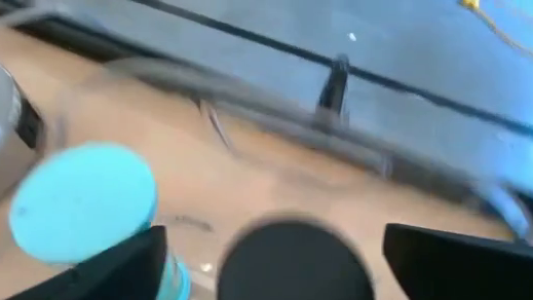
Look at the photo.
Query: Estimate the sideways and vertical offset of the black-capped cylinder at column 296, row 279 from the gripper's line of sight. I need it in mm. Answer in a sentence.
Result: Depth aside, aligning with the black-capped cylinder at column 296, row 279 needs a move of 3 mm to the right and 5 mm down.
